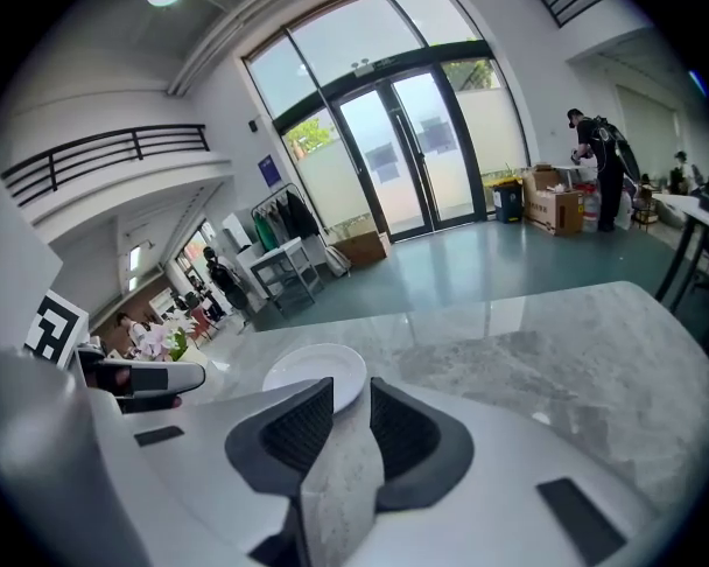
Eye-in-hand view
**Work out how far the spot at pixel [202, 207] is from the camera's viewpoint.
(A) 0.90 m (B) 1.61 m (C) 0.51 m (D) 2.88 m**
D

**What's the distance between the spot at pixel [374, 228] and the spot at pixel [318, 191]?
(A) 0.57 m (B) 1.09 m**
B

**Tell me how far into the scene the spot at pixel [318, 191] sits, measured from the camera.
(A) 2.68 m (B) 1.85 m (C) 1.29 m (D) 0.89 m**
A

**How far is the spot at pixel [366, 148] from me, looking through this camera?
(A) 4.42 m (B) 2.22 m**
B

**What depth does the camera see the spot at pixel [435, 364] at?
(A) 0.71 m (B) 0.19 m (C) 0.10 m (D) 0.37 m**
B

